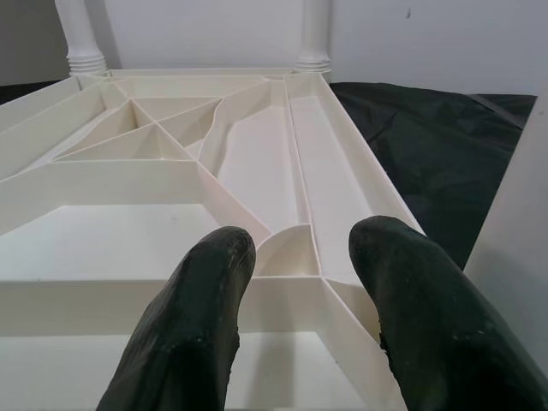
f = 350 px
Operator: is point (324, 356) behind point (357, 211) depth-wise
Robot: no
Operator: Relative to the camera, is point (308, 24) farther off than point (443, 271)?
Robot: yes
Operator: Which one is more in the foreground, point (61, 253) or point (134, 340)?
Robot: point (134, 340)
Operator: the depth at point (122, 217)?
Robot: 20.6 cm
